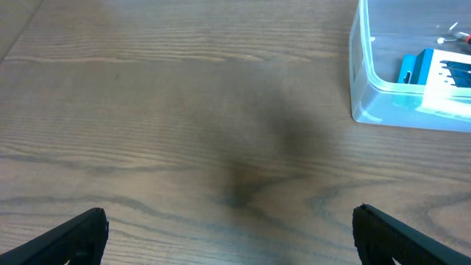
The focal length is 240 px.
Centering the tool tip on the box @ <441, 73> calls for a sideways translation of 0.264 m right.
In its own frame, the gripper should go toward the container @ <361, 73> by 0.139 m right and 0.014 m up.
The box @ <441, 73> lies ahead of the gripper tips, along the gripper axis, by 0.237 m.
In the end effector frame, the vertical misalignment between the approach axis and the box @ <441, 73> is 0.006 m up.
